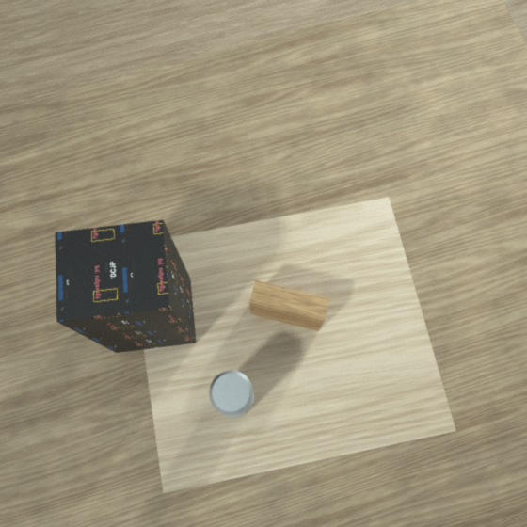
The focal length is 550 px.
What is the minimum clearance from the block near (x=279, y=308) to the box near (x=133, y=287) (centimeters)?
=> ~8 cm
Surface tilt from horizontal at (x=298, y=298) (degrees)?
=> ~0 deg
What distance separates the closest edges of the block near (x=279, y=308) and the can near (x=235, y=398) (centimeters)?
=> ~10 cm
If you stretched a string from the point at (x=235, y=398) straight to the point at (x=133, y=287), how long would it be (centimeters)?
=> ~19 cm
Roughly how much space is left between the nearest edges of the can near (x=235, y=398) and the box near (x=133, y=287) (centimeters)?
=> ~7 cm
